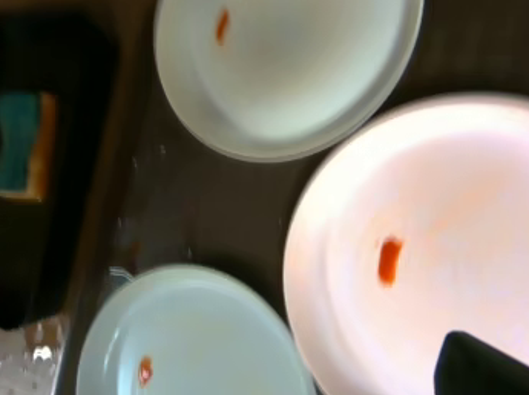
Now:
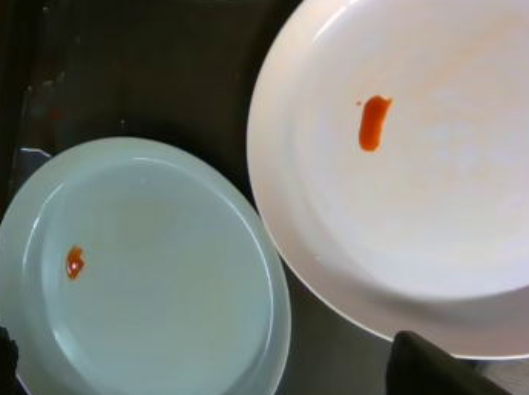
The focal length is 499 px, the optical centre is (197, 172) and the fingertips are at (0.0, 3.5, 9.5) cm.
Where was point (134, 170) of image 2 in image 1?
[195, 294]
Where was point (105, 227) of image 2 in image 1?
[172, 342]
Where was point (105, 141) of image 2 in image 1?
[173, 269]
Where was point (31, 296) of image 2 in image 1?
out of view
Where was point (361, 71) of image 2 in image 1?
[378, 218]
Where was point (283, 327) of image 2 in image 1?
out of view
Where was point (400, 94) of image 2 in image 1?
[411, 238]
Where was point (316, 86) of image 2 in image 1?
[341, 230]
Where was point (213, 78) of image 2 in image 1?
[260, 220]
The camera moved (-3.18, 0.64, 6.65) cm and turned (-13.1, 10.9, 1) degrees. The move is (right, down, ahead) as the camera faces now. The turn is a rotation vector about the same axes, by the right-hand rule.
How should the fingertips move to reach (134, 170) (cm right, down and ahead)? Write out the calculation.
Same point in image 1: (195, 294)
Lens distortion: small
With the camera's turn undone = (195, 294) rotated by (13.1, -10.9, -1) degrees = (101, 179)
Disparity in x = 101 - 134 = -33 px
Pixels from centre = 101 - 197 = -96 px
Depth = (focal length * move right - pixels from centre * move ahead) / disparity = (499 * (-3.18) - (-96) * 6.65) / (-33) = (-1586.82 - (-638.4)) / (-33) = -948.42 / (-33) = 28.7 cm
Right of the camera = (x - centre x) * depth / focal length = (134 - 197) * 28.7 / 499 = -3.6 cm
Down from the camera = (y - centre y) * depth / focal length = (170 - 172) * 28.7 / 499 = -0.1 cm
From the fingertips = (right, down, depth) - fingertips = (-3.6, -0.1, 28.7) - (0.0, 3.5, 9.5) = (-3.6, -3.6, 19.2) cm
Would closing now pinch that exact spot? no
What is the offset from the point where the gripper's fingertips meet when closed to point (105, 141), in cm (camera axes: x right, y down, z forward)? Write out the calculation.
Same point in image 1: (173, 269)
Lens distortion: small
With the camera's turn undone = (173, 269) rotated by (13.1, -10.9, -1) degrees = (77, 156)
Disparity in x = 77 - 105 = -28 px
Pixels from centre = 77 - 197 = -120 px
Depth = (focal length * move right - pixels from centre * move ahead) / disparity = (499 * (-3.18) - (-120) * 6.65) / (-28) = (-1586.82 - (-798)) / (-28) = -788.82 / (-28) = 28.2 cm
Right of the camera = (x - centre x) * depth / focal length = (105 - 197) * 28.2 / 499 = -5.2 cm
Down from the camera = (y - centre y) * depth / focal length = (141 - 172) * 28.2 / 499 = -1.8 cm
From the fingertips = (right, down, depth) - fingertips = (-5.2, -1.8, 28.2) - (0.0, 3.5, 9.5) = (-5.2, -5.3, 18.7) cm
Would closing now pinch that exact spot? no
